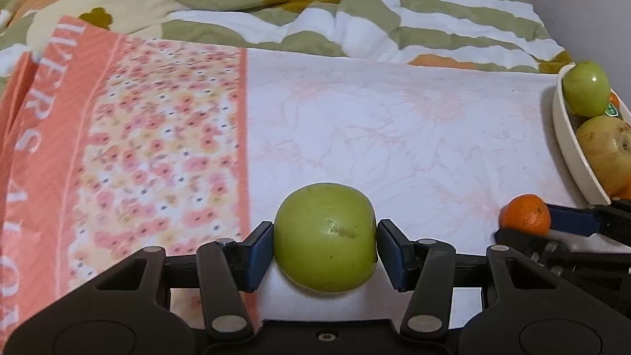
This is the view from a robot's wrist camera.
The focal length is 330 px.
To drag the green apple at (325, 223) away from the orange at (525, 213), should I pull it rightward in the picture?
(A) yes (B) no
B
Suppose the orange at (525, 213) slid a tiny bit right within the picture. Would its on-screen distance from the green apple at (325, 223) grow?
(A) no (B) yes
B
